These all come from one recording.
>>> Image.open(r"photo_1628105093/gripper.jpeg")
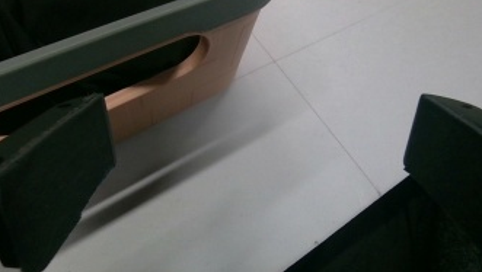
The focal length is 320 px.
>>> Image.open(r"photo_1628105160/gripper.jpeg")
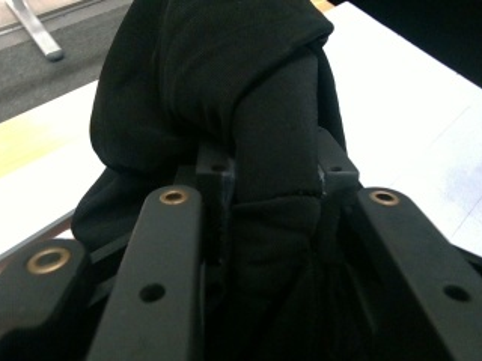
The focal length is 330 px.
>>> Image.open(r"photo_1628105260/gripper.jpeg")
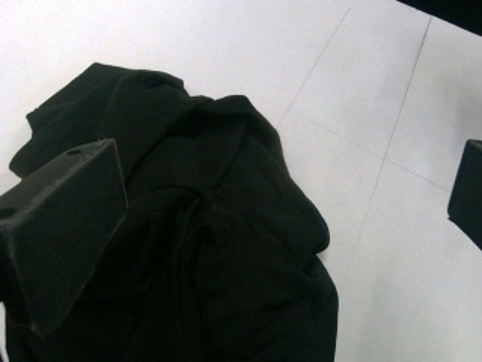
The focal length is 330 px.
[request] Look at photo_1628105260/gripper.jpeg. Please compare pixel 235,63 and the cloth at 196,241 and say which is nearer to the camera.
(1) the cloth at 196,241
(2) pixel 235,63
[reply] 1
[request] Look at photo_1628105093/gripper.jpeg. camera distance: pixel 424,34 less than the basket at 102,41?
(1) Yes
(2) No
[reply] 2
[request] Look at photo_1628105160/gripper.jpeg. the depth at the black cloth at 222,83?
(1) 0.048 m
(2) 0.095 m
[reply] 2
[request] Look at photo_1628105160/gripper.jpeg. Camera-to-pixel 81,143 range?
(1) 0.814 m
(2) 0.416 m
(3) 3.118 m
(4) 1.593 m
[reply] 2
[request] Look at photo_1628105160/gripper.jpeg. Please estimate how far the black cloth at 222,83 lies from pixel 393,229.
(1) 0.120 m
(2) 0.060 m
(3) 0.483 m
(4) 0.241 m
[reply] 2
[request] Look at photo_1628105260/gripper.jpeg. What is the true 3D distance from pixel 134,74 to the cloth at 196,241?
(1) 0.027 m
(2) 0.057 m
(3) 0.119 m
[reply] 3
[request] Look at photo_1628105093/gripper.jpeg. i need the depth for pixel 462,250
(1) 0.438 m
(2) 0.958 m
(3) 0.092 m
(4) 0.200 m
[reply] 4
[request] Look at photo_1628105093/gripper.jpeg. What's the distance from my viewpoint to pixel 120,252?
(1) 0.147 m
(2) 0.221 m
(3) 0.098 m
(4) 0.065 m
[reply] 1
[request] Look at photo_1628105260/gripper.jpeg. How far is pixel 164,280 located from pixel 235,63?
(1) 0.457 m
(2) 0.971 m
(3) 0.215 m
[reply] 3
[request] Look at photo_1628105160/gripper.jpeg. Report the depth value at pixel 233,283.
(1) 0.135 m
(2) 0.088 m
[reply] 2
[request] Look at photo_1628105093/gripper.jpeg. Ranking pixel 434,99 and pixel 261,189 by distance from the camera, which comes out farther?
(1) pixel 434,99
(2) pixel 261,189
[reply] 2
